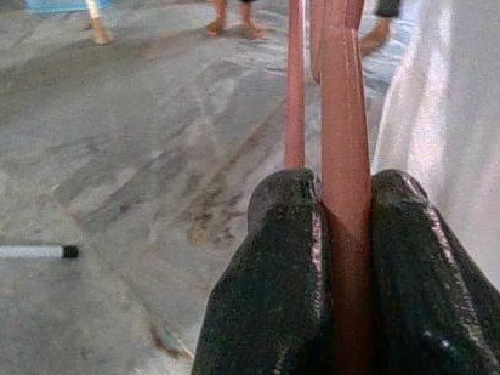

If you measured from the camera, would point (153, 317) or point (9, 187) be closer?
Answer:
Point (153, 317)
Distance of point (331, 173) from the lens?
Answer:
82 millimetres
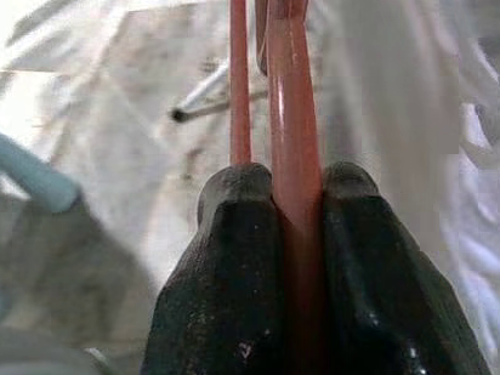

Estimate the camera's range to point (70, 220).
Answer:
1054 millimetres
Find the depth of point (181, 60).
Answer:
1215 millimetres
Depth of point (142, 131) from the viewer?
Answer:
1129 millimetres
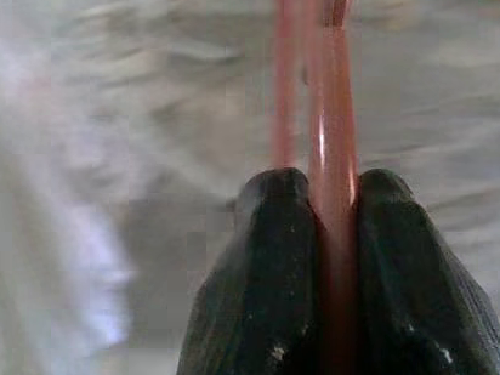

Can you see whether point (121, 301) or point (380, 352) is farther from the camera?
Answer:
Point (121, 301)
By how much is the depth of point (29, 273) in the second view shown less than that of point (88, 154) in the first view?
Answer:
234 millimetres
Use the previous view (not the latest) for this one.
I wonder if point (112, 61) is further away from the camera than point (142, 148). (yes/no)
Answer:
Yes
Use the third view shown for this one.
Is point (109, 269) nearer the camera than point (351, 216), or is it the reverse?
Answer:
Point (351, 216)
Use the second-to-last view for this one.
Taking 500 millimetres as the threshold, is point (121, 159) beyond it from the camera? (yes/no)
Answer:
Yes
